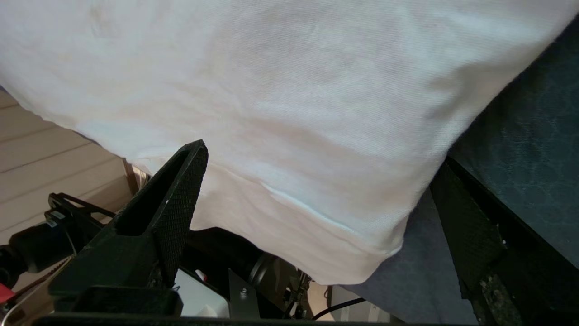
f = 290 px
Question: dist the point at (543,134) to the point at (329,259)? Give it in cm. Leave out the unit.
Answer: 11.2

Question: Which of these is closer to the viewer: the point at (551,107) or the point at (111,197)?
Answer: point at (551,107)

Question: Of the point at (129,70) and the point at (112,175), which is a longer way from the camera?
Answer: point at (112,175)

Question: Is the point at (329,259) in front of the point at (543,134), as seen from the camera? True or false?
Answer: false

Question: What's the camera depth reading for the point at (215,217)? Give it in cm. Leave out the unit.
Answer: 22.0

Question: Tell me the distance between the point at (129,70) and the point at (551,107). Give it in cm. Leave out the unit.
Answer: 23.8

